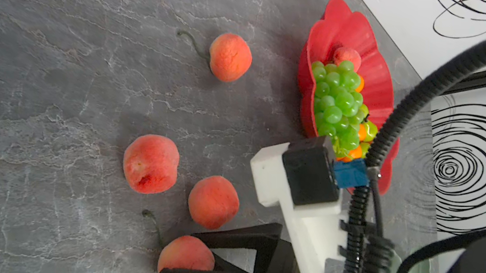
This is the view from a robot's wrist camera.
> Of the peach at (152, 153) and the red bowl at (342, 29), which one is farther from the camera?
The red bowl
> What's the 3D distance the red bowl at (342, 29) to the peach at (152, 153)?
36.5 cm
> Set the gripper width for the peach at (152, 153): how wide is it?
3.9 cm
